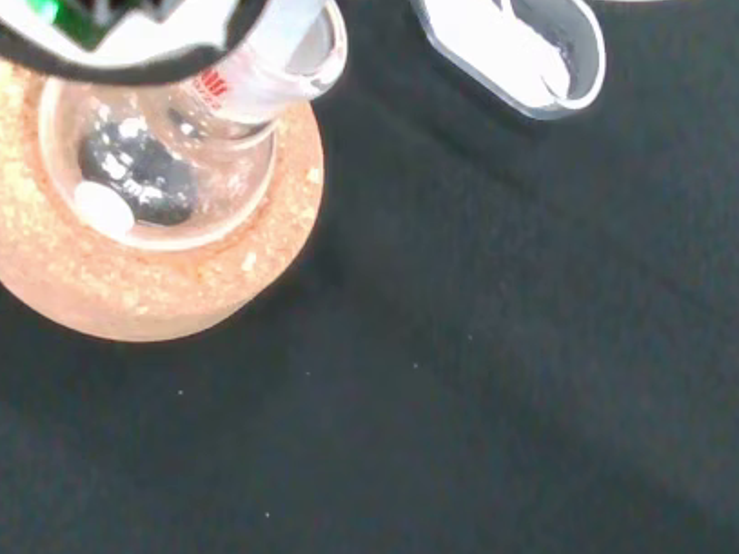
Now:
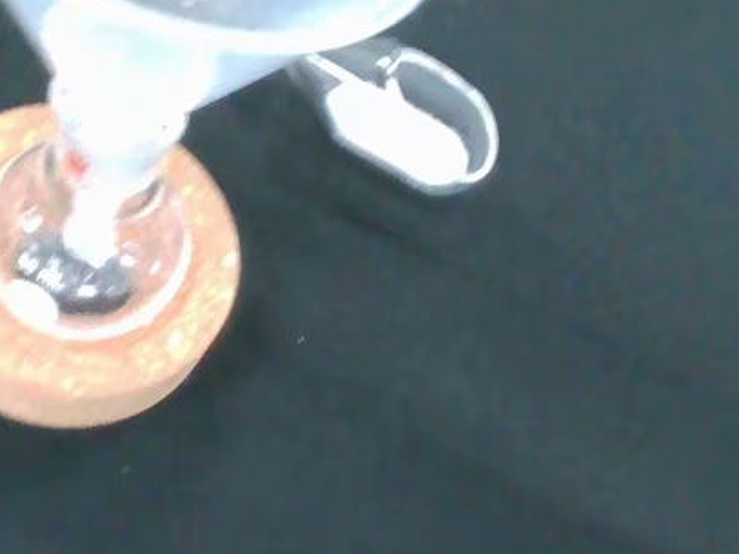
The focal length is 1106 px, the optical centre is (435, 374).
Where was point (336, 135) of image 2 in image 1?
[433, 38]
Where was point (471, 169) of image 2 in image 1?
[574, 93]
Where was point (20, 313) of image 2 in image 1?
[83, 214]
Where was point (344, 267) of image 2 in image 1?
[427, 190]
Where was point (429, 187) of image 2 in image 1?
[528, 110]
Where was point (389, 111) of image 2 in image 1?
[492, 18]
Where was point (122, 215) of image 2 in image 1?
[211, 115]
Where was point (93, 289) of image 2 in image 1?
[166, 197]
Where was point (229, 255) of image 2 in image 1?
[314, 169]
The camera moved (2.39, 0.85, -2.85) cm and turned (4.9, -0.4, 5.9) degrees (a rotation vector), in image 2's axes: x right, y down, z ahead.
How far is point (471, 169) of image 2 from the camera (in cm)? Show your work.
Same point in image 1: (574, 93)
Lens distortion: small
With the camera's turn undone = (574, 93) rotated by (-4.9, 0.4, -5.9) degrees = (555, 179)
Shift in x = 555 − 471 = 84 px
Pixels from centre = 555 − 435 = 120 px
Depth = (focal length × move right − pixels from centre × move ahead) / shift = (1106 × 2.39 − 120 × (-2.85)) / 84 = (2643.34 − (-342)) / 84 = 2985.34 / 84 = 35.5 cm
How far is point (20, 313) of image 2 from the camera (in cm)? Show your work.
Same point in image 1: (83, 214)
Lens distortion: small
With the camera's turn undone = (83, 214) rotated by (-4.9, 0.4, -5.9) degrees = (84, 346)
Shift in x = 84 − 20 = 64 px
Pixels from centre = 84 − 435 = -351 px
Depth = (focal length × move right − pixels from centre × move ahead) / shift = (1106 × 2.39 − (-351) × (-2.85)) / 64 = (2643.34 − 1000.35) / 64 = 1642.99 / 64 = 25.7 cm
